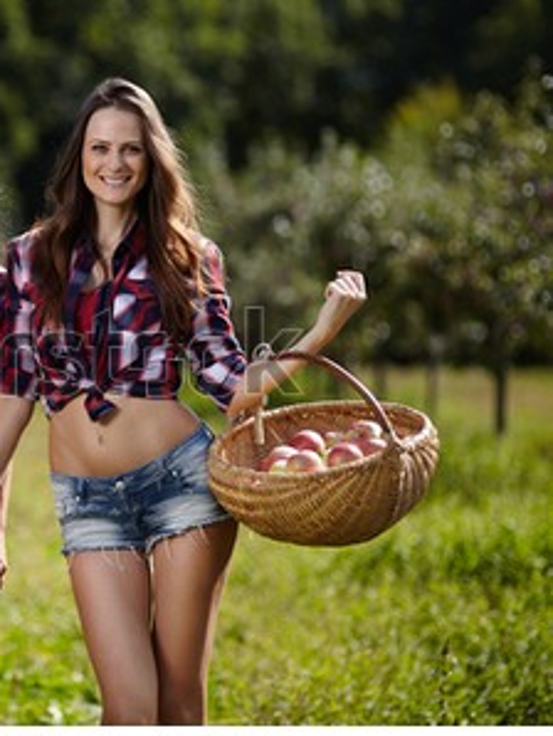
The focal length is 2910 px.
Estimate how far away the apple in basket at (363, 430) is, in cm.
747.9
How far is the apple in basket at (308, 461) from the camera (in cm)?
711.1
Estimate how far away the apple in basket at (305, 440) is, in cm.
739.1
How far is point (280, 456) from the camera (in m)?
7.293
